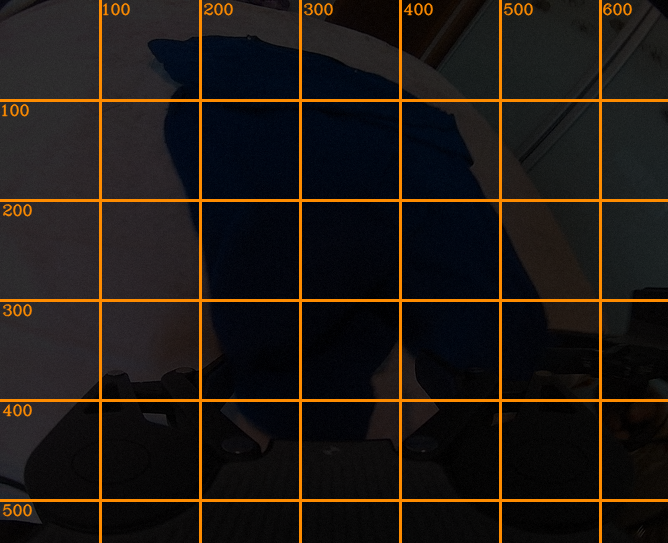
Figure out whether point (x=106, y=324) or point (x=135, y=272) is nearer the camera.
Going with point (x=106, y=324).
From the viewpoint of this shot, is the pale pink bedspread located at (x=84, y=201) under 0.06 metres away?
no
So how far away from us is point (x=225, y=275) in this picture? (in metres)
The depth is 0.156 metres.
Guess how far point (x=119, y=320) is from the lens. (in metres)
Roughly 0.128 metres.
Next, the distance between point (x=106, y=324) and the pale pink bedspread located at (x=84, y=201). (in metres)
Straight line: 0.087 metres.
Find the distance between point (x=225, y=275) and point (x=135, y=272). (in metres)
That's roughly 0.051 metres.
